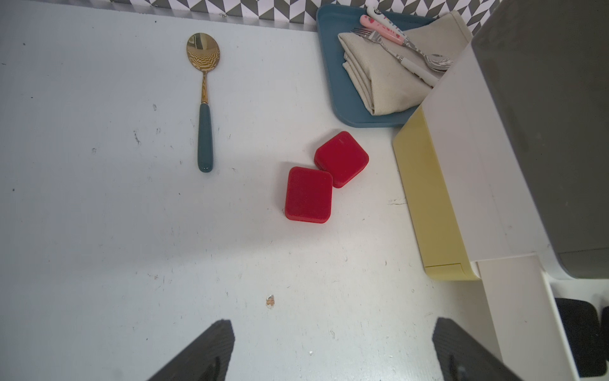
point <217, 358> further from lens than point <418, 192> No.
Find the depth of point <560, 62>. Around 5.4in.
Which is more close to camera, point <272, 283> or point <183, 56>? Point <272, 283>.
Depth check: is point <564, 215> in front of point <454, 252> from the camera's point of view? Yes.
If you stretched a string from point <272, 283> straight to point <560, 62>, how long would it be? Around 11.4in.
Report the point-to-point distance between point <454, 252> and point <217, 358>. Around 9.3in.
